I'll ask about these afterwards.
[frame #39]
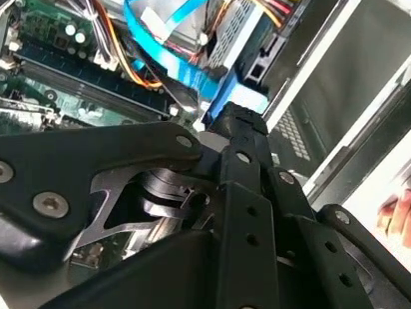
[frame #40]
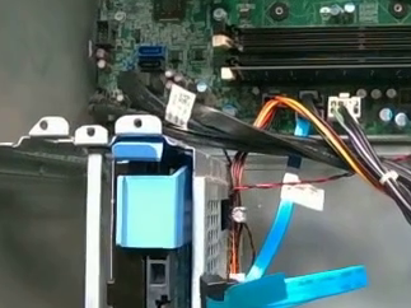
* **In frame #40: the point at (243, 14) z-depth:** 328 millimetres.
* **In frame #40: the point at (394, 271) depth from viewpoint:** 314 millimetres.
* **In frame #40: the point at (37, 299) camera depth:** 268 millimetres.
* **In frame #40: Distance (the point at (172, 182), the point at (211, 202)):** 30 millimetres.
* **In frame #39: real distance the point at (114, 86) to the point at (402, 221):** 362 millimetres.
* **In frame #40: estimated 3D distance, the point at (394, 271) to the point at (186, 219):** 181 millimetres.
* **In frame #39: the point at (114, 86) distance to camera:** 340 millimetres.
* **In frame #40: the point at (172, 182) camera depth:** 186 millimetres.
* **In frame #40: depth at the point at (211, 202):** 210 millimetres.
